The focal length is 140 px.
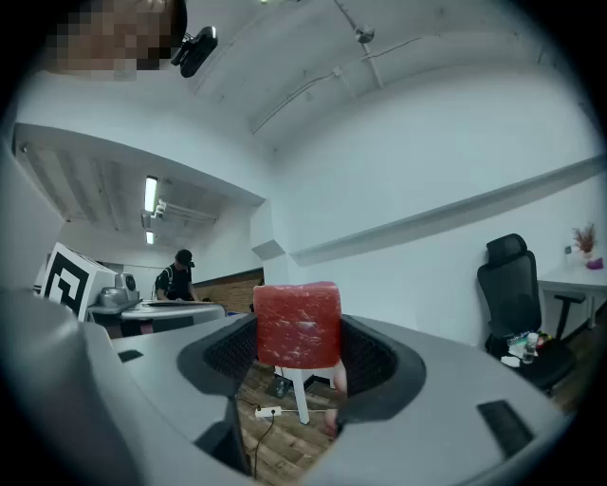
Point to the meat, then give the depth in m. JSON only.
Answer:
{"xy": [297, 324], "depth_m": 0.097}

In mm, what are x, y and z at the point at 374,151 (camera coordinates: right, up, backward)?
(644, 828, -1095)

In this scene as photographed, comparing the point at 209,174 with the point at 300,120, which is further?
the point at 300,120

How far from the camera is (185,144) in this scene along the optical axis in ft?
3.041

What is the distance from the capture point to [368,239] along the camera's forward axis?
3.961 feet

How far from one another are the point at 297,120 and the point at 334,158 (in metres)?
0.909

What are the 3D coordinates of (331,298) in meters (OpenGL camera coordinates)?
(0.021, -0.042, -0.102)

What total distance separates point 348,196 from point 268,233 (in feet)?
2.847

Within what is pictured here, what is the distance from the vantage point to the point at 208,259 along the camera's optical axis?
3.065 meters

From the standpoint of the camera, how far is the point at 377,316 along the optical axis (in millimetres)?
1045

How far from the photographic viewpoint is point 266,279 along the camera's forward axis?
5.435ft

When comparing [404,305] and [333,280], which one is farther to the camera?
[333,280]

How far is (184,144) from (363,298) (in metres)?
2.117

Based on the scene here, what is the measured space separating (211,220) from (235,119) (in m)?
2.450

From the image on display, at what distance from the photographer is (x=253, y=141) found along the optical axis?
1655mm

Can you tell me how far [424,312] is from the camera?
0.835 meters

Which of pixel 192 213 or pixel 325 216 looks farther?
pixel 192 213

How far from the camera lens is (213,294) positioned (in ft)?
9.742
